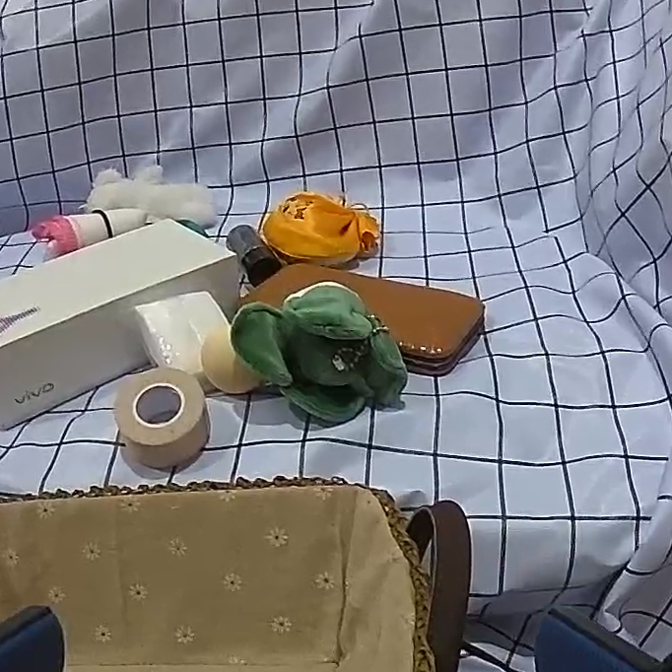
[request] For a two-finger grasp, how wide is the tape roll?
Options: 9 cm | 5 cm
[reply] 5 cm
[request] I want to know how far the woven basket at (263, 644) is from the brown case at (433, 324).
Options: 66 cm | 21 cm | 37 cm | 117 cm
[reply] 21 cm
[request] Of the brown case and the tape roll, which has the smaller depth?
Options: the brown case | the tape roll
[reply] the tape roll
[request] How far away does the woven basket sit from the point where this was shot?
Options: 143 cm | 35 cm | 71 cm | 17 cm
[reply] 35 cm
